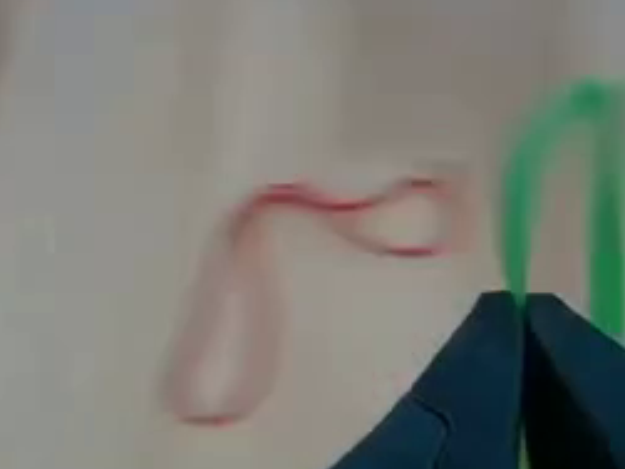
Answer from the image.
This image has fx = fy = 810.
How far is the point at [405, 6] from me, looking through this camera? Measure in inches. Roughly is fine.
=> 13 inches
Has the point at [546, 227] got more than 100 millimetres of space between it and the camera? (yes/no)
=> Yes
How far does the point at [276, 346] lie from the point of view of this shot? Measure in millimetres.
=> 286 millimetres
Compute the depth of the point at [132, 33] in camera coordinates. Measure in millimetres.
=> 331 millimetres
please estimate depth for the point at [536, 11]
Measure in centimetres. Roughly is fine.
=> 32 centimetres
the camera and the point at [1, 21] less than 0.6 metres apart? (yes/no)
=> Yes
